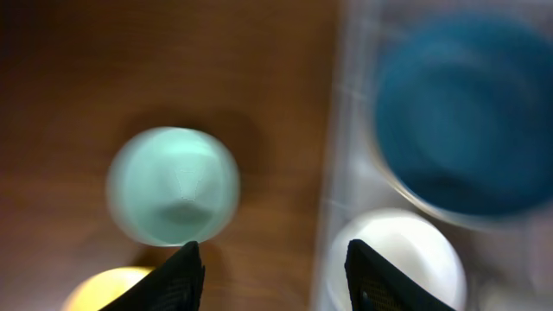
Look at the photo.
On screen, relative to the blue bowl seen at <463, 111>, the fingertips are lower.
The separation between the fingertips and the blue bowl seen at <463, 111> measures 301 millimetres.
